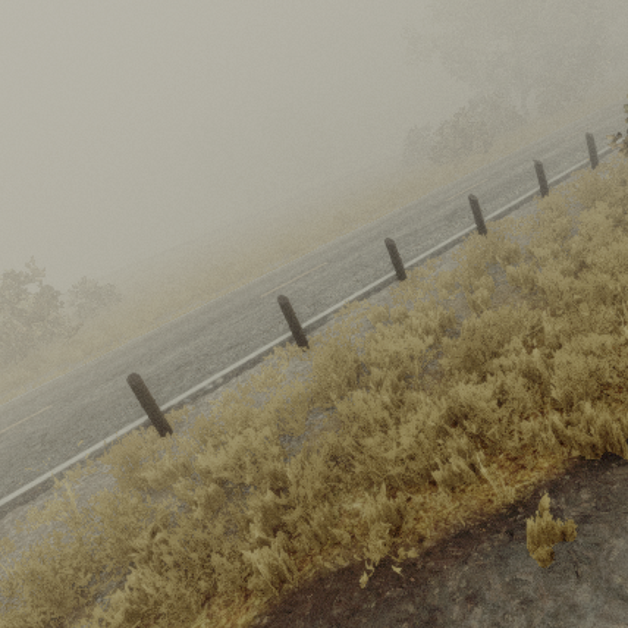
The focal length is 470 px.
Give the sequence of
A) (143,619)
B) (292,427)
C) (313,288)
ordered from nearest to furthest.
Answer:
1. (143,619)
2. (292,427)
3. (313,288)

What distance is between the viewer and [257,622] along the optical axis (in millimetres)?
3779

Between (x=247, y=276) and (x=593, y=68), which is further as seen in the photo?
(x=593, y=68)

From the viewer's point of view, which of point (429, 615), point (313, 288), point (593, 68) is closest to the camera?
point (429, 615)

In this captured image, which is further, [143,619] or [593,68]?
[593,68]

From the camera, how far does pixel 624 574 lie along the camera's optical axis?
9.27 ft

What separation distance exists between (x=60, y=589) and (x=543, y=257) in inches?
310

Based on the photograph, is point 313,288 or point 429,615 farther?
point 313,288

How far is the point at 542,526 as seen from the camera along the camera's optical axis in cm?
315

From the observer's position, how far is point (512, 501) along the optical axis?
3662mm

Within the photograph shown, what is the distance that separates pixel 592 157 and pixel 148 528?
13654mm

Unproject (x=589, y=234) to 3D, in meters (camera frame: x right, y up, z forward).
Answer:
(4.68, 1.36, 7.41)

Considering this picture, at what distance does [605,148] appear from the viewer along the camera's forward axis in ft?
45.4

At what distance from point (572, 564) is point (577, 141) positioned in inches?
705

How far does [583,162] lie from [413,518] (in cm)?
1351

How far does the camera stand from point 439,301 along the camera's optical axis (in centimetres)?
796

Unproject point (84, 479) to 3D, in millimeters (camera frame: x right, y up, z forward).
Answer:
(-3208, -2352, 7191)

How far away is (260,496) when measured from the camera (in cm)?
453

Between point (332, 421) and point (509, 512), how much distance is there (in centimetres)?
256

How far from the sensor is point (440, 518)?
387 centimetres

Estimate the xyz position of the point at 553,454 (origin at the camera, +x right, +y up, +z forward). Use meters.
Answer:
(2.15, -1.25, 3.94)

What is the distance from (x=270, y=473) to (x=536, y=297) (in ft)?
15.2
